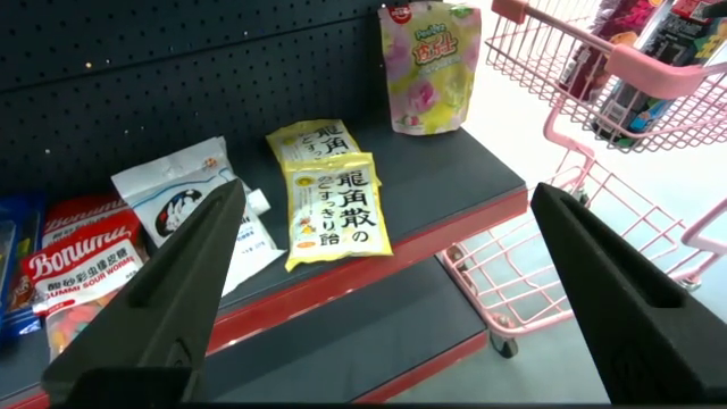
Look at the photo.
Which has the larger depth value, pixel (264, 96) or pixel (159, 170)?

pixel (264, 96)

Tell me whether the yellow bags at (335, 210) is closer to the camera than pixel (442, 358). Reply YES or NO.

YES

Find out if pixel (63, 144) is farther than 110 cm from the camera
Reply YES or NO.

NO

